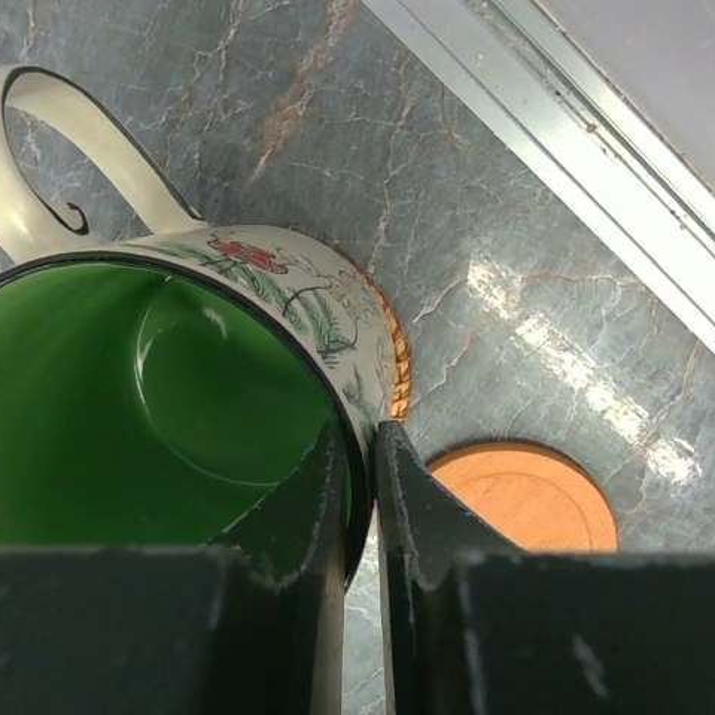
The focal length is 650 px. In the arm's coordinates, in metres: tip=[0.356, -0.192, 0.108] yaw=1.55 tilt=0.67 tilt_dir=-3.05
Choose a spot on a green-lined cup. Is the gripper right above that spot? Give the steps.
Green-lined cup: pixel (128, 402)
Spot straight below the gripper: (385, 361)
Offset right in the picture ≈ -0.077 m
Offset up in the picture ≈ -0.007 m
Picture right, in the arm's axes = (cos(yaw), sin(yaw)) = (cos(1.55), sin(1.55)) = (0.021, 1.000)
Picture up, in the arm's axes = (-sin(yaw), cos(yaw)) = (-1.000, 0.021)
Move = offset right · picture right + offset up · picture up = -0.077 · (0.021, 1.000) + (-0.007) · (-1.000, 0.021) = (0.005, -0.077) m
Goal = tip + move = (0.356, -0.192) + (0.005, -0.077) = (0.361, -0.269) m
Length of the move = √(0.005² + (-0.077)²) = 0.077 m
Lined up (within 0.02 m)? 0.077 ≥ 0.02, so no
